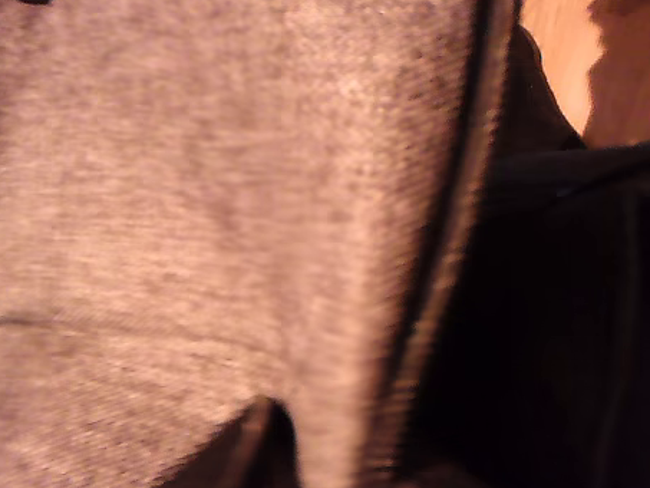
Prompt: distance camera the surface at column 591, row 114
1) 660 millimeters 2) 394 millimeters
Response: 2) 394 millimeters

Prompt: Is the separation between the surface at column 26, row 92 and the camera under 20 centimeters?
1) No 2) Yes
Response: 2) Yes

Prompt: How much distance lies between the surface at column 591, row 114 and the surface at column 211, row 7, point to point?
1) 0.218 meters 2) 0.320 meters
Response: 2) 0.320 meters

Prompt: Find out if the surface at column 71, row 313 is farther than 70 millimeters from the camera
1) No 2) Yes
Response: 2) Yes

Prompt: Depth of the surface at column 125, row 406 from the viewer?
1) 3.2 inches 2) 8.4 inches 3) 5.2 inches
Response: 3) 5.2 inches

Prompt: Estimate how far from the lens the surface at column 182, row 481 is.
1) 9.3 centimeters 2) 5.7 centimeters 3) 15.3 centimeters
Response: 1) 9.3 centimeters

